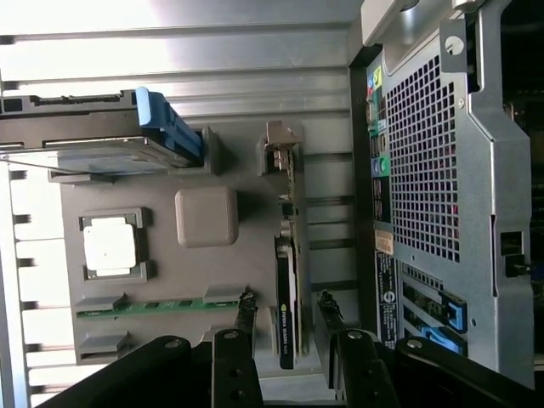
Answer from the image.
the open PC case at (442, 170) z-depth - 181 millimeters.
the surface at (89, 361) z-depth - 278 millimeters.
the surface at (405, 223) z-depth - 230 millimeters.
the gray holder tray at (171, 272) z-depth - 300 millimeters.
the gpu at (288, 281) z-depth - 229 millimeters.
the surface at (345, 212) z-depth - 310 millimeters.
